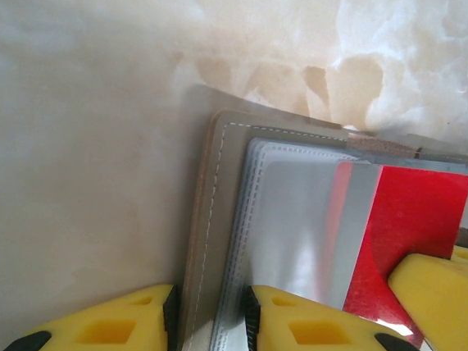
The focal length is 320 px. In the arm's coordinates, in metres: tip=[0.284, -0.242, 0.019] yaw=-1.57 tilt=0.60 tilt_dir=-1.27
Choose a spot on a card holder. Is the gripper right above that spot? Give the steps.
Card holder: pixel (224, 229)
Spot straight below the gripper: (212, 300)
Error right in the picture ≈ 0.003 m
Error up in the picture ≈ 0.022 m
Picture right, in the arm's axes = (cos(yaw), sin(yaw)) = (cos(-1.57), sin(-1.57)) = (0.001, -1.000)
Picture up, in the arm's axes = (-sin(yaw), cos(yaw)) = (1.000, 0.001)
Move = error right * picture right + error up * picture up = 0.003 * (0.001, -1.000) + 0.022 * (1.000, 0.001) = (0.022, -0.003) m
Goal = tip + move = (0.284, -0.242) + (0.022, -0.003) = (0.306, -0.245) m
Length of the move = sqrt(0.022^2 + (-0.003)^2) = 0.022 m
Lined up (within 0.02 m)? 0.022 >= 0.02, so no
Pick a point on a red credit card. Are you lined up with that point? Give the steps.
Red credit card: pixel (416, 225)
Spot straight below the gripper: (212, 300)
Error right in the picture ≈ 0.076 m
Error up in the picture ≈ 0.012 m
Picture right, in the arm's axes = (cos(yaw), sin(yaw)) = (cos(-1.57), sin(-1.57)) = (0.001, -1.000)
Picture up, in the arm's axes = (-sin(yaw), cos(yaw)) = (1.000, 0.001)
Move = error right * picture right + error up * picture up = 0.076 * (0.001, -1.000) + 0.012 * (1.000, 0.001) = (0.012, -0.076) m
Goal = tip + move = (0.284, -0.242) + (0.012, -0.076) = (0.296, -0.318) m
Length of the move = sqrt(0.012^2 + (-0.076)^2) = 0.077 m
Lined up (within 0.02 m)? 0.077 >= 0.02, so no
